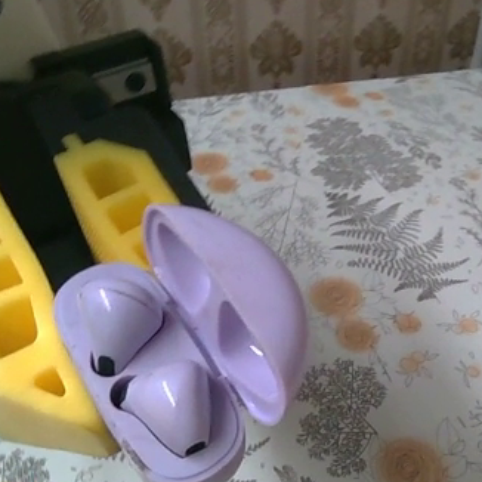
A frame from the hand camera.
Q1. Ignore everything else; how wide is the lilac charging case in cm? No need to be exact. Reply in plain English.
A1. I'd estimate 4 centimeters.

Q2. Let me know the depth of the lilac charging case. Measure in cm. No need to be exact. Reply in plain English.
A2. About 10 centimeters from the camera.

